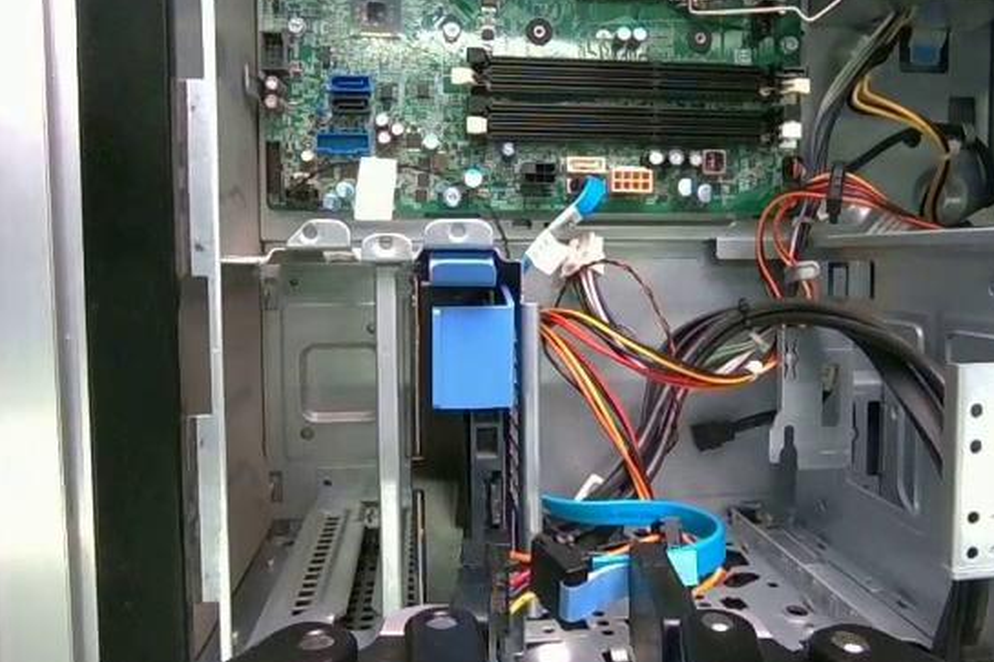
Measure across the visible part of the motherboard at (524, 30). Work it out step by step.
Actual size: about 24.0 cm
Opposite edges: (263, 30), (799, 30)
Size in the image = 799 - 263 = 536 px
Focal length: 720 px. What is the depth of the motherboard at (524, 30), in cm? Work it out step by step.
Depth = focal length * actual size / size in the image = 720 * 24.0 / 536 = 32.2 cm
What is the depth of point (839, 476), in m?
0.31
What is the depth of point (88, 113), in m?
0.15
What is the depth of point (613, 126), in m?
0.32
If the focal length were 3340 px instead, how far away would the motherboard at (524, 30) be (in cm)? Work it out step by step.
Depth = focal length * actual size / size in the image = 3340 * 24.0 / 536 = 149.6 cm
